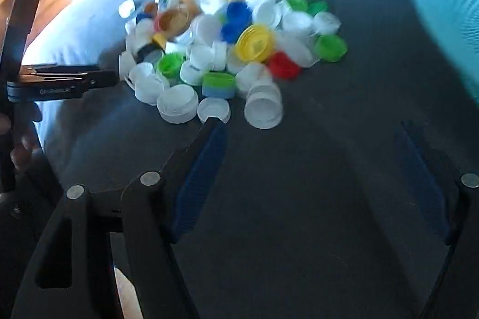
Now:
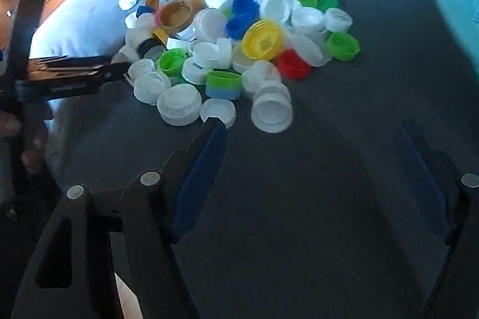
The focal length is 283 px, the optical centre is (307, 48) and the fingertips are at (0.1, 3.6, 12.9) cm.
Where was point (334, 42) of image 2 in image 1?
[322, 45]
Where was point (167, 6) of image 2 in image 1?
[165, 13]
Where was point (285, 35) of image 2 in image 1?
[276, 38]
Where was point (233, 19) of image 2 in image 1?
[227, 25]
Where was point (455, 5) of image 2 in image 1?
[436, 8]
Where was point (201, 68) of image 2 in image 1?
[198, 70]
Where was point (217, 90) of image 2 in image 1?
[213, 89]
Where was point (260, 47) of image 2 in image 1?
[253, 50]
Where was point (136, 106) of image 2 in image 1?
[136, 106]
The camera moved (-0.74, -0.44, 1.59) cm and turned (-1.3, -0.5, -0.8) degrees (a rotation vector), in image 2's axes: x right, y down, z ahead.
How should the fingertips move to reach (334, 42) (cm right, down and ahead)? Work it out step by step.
Match in image 1: (322, 45)
Lens distortion: small
With the camera's turn undone = (322, 45) rotated by (1.3, 0.5, 0.8) degrees = (325, 39)
Parallax in x = 325 - 334 = -9 px, too small to triangulate
Depth by eye ≈ 26.8 cm
Right of the camera = (x - centre x) * depth / focal length = (334 - 307) * 26.8 / 283 = 2.6 cm
Down from the camera = (y - centre y) * depth / focal length = (42 - 48) * 26.8 / 283 = -0.6 cm
From the fingertips = (right, down, depth) - fingertips = (2.6, -0.6, 26.8) - (0.1, 3.6, 12.9) = (2.5, -4.2, 13.9) cm
Is that point where the fingertips would close? no
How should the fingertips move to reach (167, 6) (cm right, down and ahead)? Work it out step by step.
Match in image 1: (165, 13)
Lens distortion: too large to triangulate
Depth by eye ≈ 29.4 cm
Right of the camera ≈ -16.2 cm
Down from the camera ≈ -4.8 cm
From the fingertips = (right, down, depth) - fingertips = (-16.2, -4.8, 29.4) - (0.1, 3.6, 12.9) = (-16.3, -8.4, 16.5) cm
Is that point where the fingertips would close? no
